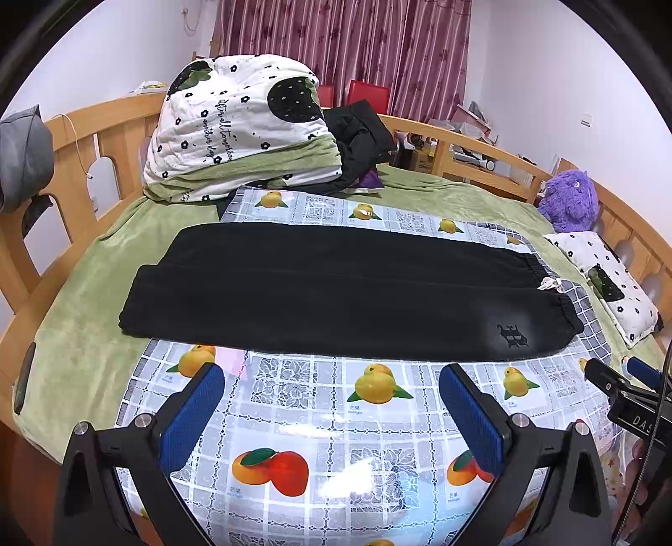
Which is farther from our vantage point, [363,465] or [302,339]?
[302,339]

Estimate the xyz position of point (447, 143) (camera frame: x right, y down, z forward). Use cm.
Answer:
(52.6, -67.5, 95.1)

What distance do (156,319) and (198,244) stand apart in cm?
20.7

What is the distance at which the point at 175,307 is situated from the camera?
35.4 centimetres

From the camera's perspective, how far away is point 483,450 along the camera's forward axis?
6.6 centimetres

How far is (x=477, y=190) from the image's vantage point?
1.03m

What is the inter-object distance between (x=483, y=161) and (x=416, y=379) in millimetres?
2272

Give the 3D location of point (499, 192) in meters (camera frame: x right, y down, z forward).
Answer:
(0.910, -0.535, 1.113)

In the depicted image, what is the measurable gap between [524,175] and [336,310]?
5.139 feet

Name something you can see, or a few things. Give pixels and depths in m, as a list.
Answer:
- fruit-print plastic cloth [319,403]: 0.292 m
- folded quilt [240,126]: 0.573 m

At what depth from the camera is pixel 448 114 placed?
1917mm

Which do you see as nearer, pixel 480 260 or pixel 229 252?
pixel 229 252

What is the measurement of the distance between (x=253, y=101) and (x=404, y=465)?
2.708ft

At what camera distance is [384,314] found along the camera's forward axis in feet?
1.30

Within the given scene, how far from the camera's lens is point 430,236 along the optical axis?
63.6 cm

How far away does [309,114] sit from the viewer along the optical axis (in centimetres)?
59.6

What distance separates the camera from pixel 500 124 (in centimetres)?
153.2

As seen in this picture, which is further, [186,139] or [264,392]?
[186,139]
